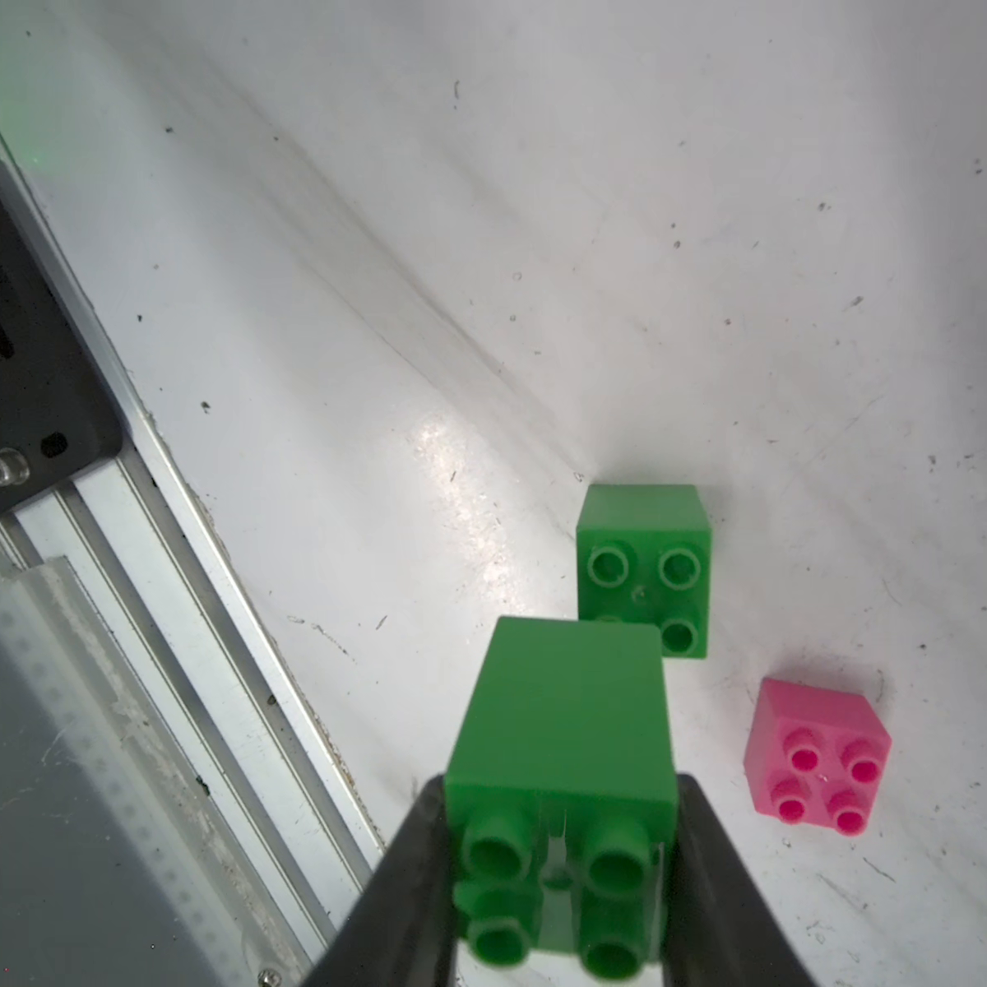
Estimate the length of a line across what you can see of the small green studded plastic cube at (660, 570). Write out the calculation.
Physical size ≈ 3.1 cm
Edges: (577, 570), (710, 571)
Size in pixels = √((710 - 577)² + (571 - 570)²) = 133 px
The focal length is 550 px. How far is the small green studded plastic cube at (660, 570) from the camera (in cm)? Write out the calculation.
Distance from the camera = focal length · physical size / size in pixels = 550 · 3.1 / 133 = 12.8 cm
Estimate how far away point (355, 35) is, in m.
0.145
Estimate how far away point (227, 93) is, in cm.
15.3
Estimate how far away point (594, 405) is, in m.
0.160
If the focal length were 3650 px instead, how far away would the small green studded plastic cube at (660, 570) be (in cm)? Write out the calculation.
Distance from the camera = focal length · physical size / size in pixels = 3650 · 3.1 / 133 = 85.1 cm
